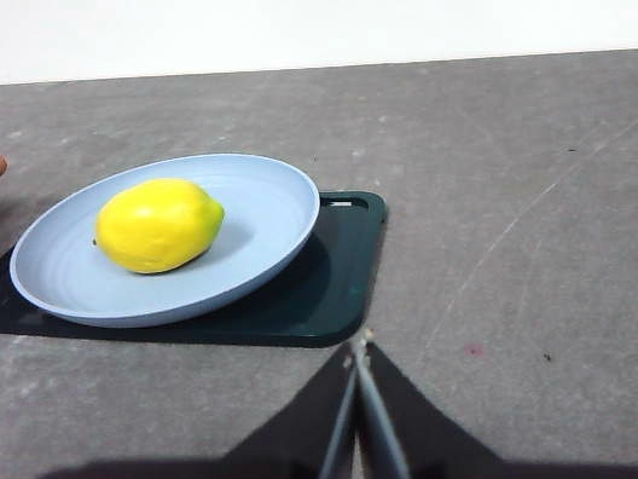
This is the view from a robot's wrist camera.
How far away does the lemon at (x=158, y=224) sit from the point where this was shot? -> 32.7 centimeters
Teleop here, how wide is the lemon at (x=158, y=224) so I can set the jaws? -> 6.8 centimeters
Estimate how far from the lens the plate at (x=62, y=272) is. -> 35.6 centimeters
